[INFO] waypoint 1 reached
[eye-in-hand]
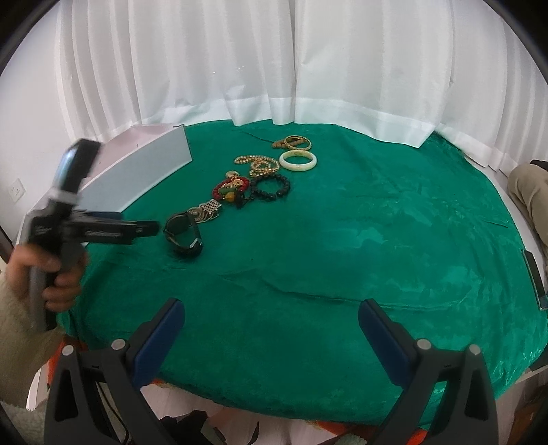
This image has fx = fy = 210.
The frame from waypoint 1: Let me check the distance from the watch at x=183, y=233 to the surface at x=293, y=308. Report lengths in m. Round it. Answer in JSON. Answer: {"result_m": 0.20}
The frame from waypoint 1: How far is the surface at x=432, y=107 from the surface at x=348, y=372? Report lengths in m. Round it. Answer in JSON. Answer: {"result_m": 0.69}
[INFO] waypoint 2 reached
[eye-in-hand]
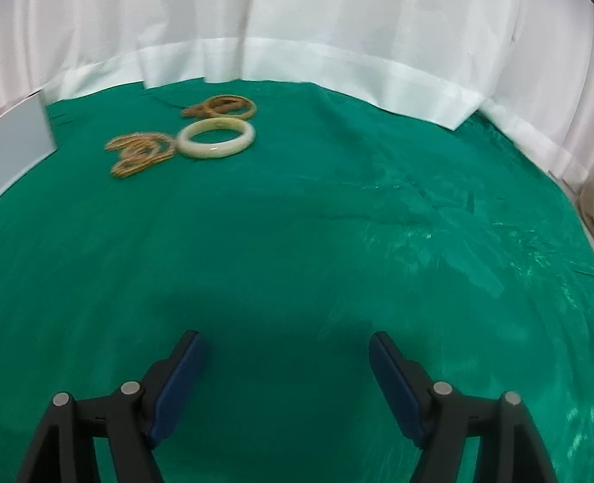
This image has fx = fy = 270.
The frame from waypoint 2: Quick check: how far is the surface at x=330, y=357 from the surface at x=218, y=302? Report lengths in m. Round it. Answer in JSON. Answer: {"result_m": 0.06}
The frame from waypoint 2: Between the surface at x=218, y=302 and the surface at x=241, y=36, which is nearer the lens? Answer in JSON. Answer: {"result": "surface at x=218, y=302"}
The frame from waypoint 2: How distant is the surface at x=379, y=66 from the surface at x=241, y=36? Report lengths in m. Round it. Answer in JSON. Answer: {"result_m": 0.24}
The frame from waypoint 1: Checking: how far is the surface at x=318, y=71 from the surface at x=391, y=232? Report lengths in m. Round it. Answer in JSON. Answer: {"result_m": 0.51}
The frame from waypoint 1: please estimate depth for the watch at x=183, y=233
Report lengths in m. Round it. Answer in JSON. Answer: {"result_m": 0.30}
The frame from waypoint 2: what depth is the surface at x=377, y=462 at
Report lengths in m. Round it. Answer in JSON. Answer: {"result_m": 0.08}
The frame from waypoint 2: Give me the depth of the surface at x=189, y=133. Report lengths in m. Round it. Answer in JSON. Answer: {"result_m": 0.24}
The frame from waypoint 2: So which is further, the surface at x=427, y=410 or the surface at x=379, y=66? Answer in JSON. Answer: {"result": "surface at x=379, y=66"}
